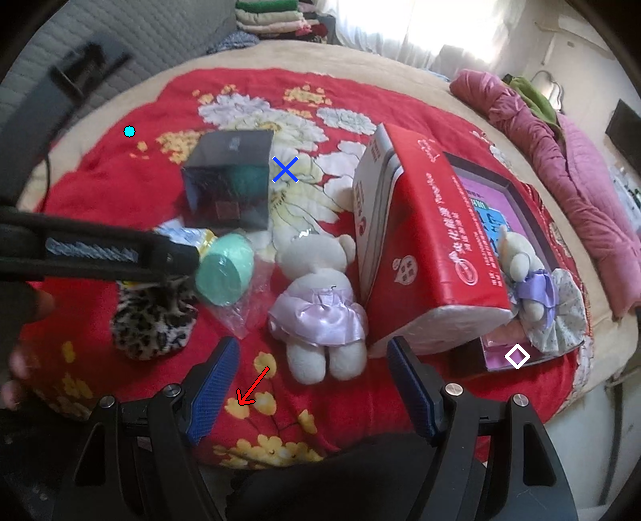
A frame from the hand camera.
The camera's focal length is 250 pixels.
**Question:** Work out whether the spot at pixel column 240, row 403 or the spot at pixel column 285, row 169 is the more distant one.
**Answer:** The spot at pixel column 285, row 169.

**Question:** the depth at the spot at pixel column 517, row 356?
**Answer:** 17.4 cm.

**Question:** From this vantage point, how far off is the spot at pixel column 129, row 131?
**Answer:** 27.0 cm.

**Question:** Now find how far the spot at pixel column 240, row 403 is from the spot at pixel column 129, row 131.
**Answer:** 43.1 cm.

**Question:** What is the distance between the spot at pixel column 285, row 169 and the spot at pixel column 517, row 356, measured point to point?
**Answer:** 31.9 cm.

